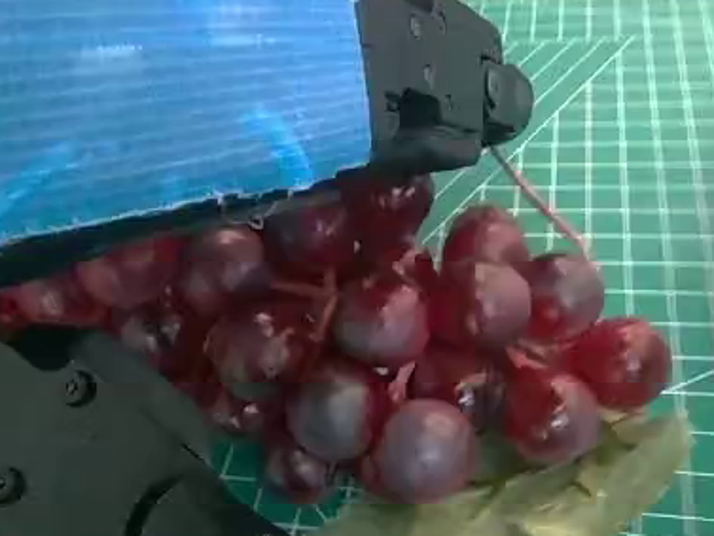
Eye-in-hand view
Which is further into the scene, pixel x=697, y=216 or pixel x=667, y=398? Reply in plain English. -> Pixel x=697, y=216.
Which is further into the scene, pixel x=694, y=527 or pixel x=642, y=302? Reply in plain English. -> Pixel x=642, y=302.
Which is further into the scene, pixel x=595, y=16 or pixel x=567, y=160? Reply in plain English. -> Pixel x=595, y=16.
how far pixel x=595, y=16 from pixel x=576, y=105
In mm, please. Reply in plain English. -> ~61 mm
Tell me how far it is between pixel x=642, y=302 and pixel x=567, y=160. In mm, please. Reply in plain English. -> About 62 mm, straight-line.
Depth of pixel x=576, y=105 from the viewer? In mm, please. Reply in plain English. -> Close to 241 mm.
